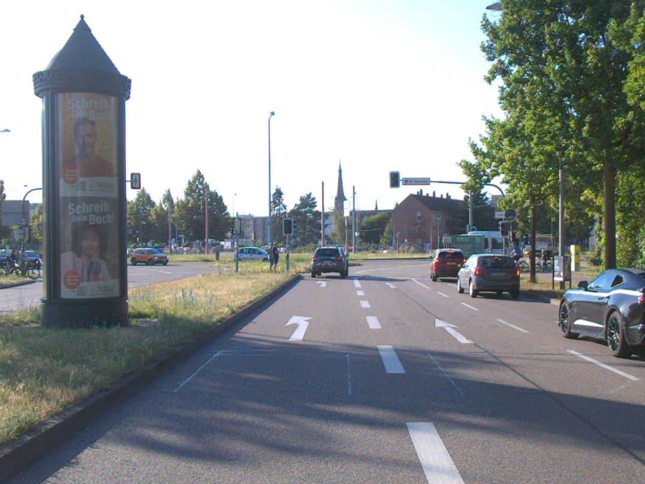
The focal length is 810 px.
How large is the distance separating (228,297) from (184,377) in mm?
12020

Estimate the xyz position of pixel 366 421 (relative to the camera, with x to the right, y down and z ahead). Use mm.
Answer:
(410, 1591, 7504)

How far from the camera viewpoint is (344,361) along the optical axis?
11.5m

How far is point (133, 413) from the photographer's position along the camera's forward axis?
7.77 meters

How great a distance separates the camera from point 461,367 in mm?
11005

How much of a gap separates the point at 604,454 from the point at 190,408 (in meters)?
3.98

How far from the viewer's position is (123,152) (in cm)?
1469

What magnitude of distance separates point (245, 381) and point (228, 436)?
2938mm

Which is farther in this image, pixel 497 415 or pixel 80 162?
pixel 80 162

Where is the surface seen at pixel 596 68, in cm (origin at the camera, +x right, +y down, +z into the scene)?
(764, -460, 2238)

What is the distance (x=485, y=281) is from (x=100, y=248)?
15928 mm

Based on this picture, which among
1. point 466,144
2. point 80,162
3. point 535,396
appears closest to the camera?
point 535,396

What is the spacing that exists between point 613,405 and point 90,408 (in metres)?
5.23

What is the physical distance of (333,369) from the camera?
10.7 m

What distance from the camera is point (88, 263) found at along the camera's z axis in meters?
14.2

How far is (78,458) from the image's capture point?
6.10 meters

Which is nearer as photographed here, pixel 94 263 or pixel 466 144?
pixel 94 263

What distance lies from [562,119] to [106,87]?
15204 mm

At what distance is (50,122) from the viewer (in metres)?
14.2

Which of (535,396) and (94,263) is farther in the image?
(94,263)

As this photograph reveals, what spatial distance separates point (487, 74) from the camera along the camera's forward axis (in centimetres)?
2520

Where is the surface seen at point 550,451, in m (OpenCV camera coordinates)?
(1.80, 1.57, 6.30)

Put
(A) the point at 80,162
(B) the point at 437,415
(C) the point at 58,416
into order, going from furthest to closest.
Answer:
1. (A) the point at 80,162
2. (B) the point at 437,415
3. (C) the point at 58,416
